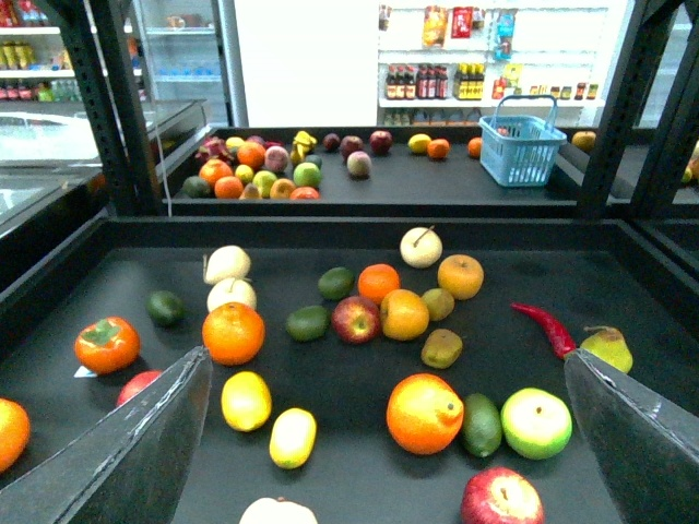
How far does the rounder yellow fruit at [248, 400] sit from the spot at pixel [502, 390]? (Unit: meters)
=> They're about 0.362 meters apart.
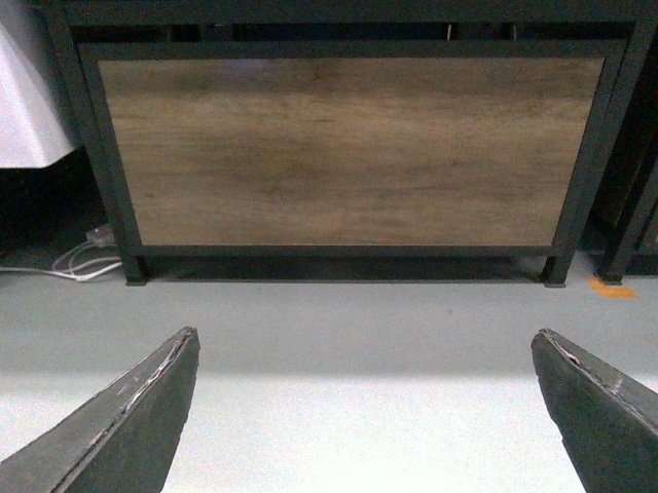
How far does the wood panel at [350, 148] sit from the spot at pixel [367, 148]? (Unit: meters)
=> They're about 0.034 meters apart.
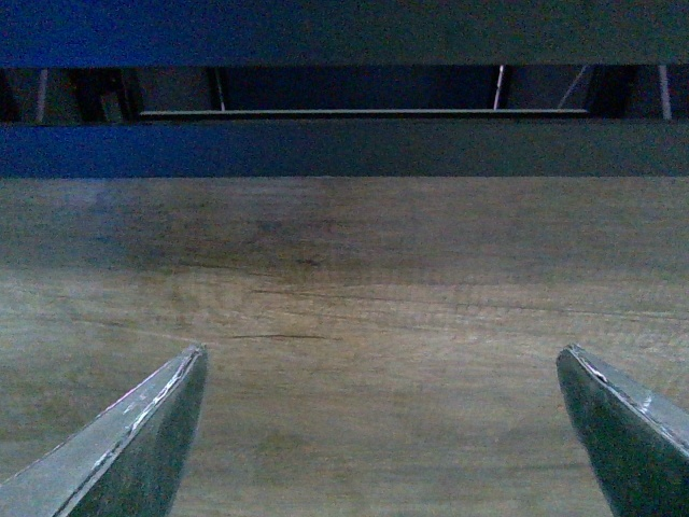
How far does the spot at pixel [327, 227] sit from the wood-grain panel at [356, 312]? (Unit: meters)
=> They're about 0.060 meters apart.
